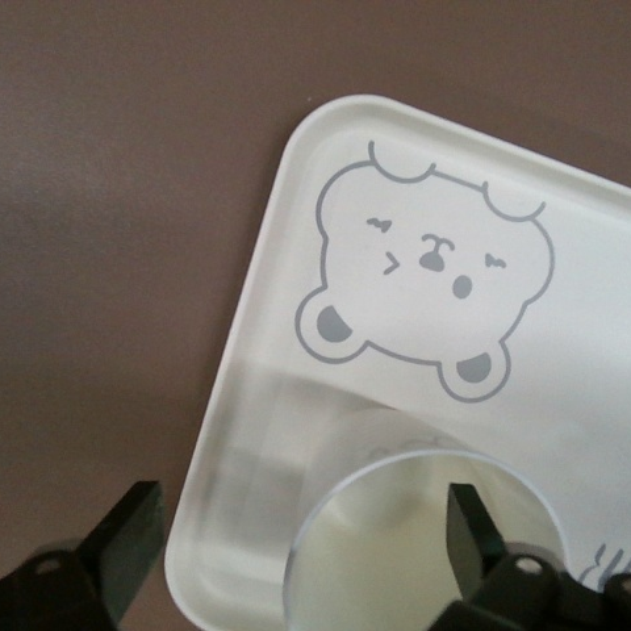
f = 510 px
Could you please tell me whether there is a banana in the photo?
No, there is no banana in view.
Looking at the wrist camera feed, what's the up/down separation between the tray at <622, 329> and the gripper's pointing line?
Around 54 millimeters up, I think.
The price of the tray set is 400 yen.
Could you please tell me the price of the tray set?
It is 400 yen.
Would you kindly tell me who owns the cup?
Sorry, I can't tell from the photo.
what depth is the cup at <412, 551> at
Depth: 195 millimeters.
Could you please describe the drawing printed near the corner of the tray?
It is a grey outline of a cartoon bear's face, with one eye winking.
